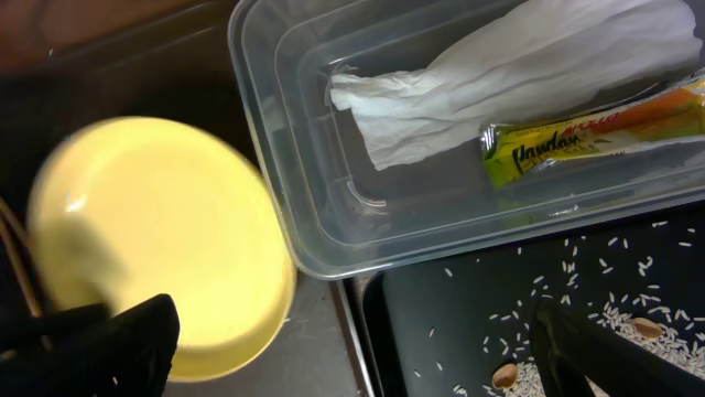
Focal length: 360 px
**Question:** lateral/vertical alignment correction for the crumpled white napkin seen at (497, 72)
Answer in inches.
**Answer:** right: 3.5 in, then up: 2.0 in

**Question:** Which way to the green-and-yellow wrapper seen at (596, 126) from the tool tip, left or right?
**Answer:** right

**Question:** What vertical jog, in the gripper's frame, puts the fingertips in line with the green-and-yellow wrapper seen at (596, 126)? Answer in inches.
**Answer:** up: 0.9 in

